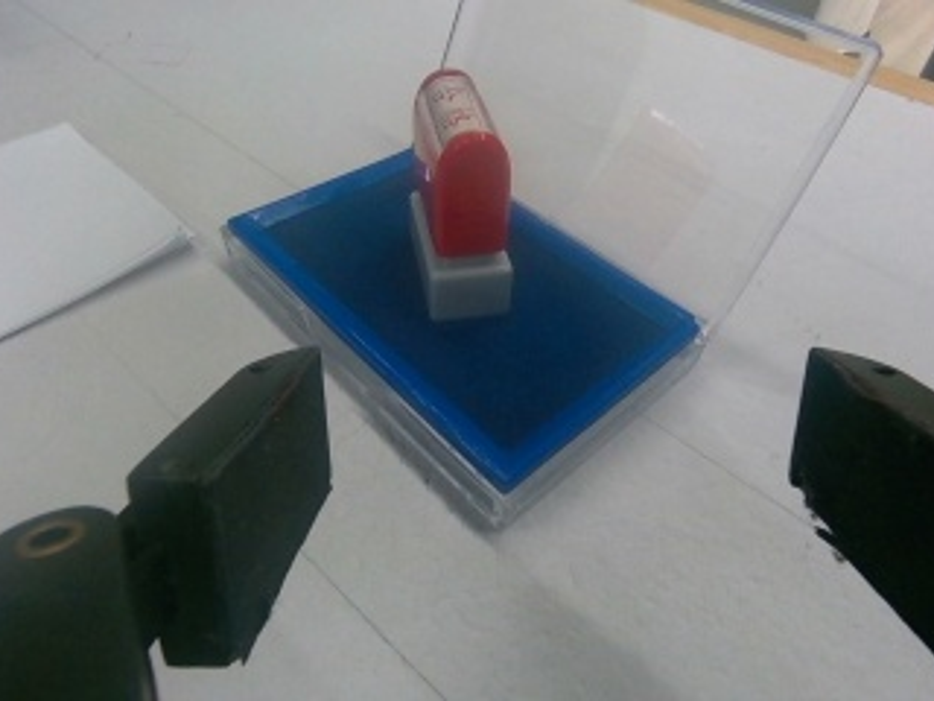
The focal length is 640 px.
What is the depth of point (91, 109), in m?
0.284
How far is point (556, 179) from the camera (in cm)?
22.8
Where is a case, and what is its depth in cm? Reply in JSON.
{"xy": [669, 106], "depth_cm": 19.7}
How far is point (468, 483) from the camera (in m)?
0.155
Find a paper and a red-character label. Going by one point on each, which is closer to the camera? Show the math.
Paper: at (21, 226), depth ≈ 21.9 cm
Red-character label: at (459, 150), depth ≈ 15.2 cm
Depths: 15.2 < 21.9
Answer: red-character label
